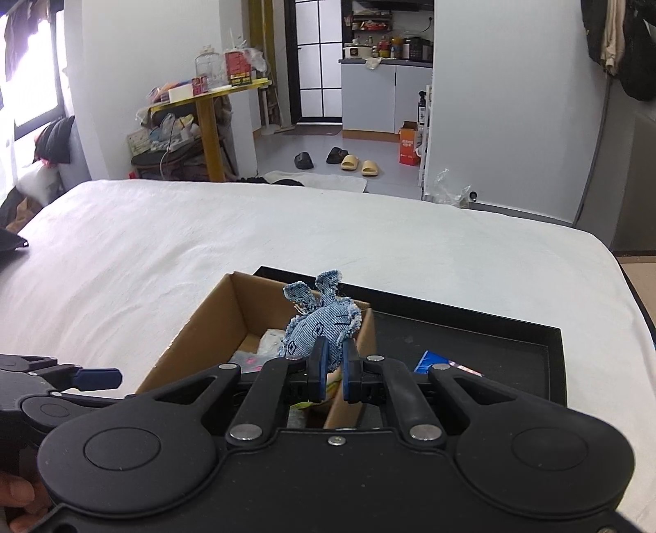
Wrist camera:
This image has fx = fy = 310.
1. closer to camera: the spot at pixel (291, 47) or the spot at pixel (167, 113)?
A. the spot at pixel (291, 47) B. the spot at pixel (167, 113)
B.
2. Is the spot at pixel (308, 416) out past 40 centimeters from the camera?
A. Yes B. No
B.
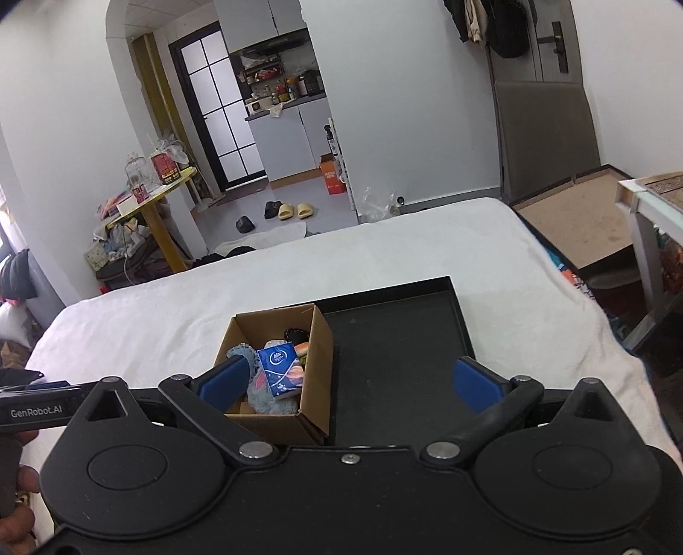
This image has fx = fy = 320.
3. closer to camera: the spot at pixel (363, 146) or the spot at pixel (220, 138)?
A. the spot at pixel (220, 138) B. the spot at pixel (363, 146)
B.
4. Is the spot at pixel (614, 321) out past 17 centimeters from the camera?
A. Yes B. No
A.
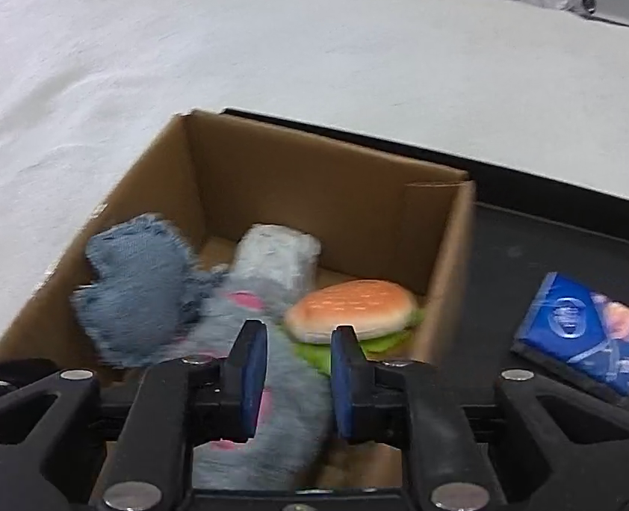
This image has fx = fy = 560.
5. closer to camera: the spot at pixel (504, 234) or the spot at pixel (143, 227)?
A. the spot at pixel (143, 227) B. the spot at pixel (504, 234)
A.
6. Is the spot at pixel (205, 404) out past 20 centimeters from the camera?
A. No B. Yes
A.
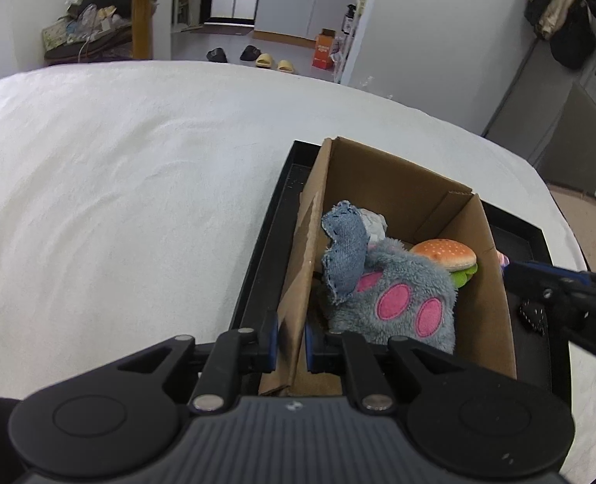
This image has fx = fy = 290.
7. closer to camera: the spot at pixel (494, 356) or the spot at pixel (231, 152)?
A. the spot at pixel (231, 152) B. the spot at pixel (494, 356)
B.
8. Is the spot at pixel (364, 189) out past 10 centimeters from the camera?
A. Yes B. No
A.
